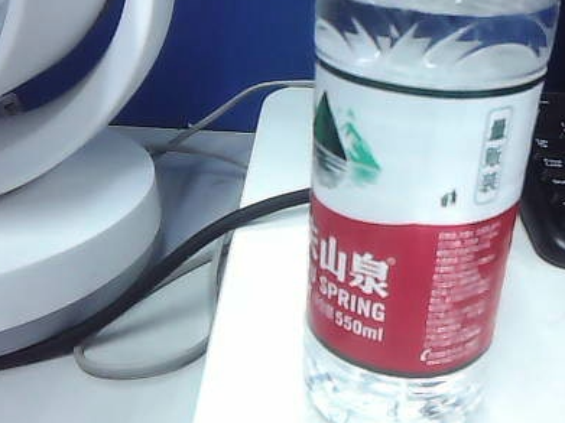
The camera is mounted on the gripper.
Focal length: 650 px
is the camera less than 470 millimetres away from the spot at pixel (318, 422)
True or false?

True.

is the camera less than 700 millimetres away from the spot at pixel (211, 129)
True or false?

True.

is the camera less than 90 millimetres away from the spot at pixel (415, 249)
True or false?

False.

is the camera less than 240 millimetres away from the spot at pixel (506, 28)
True or false?

True.

